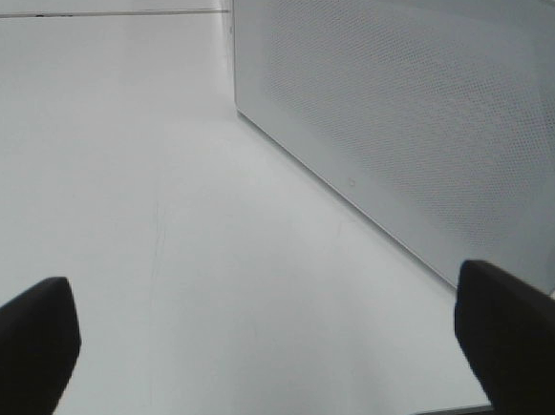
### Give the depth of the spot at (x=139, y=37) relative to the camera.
64.4 cm

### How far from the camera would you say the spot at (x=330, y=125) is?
43.0 cm

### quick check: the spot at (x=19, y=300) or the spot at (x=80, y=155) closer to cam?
the spot at (x=19, y=300)

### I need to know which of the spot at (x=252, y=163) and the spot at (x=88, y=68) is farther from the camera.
the spot at (x=88, y=68)

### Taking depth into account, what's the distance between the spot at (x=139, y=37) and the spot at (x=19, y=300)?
61.3 cm

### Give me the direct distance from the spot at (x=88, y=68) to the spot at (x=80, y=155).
15.9 cm

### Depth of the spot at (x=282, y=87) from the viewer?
45.6 cm

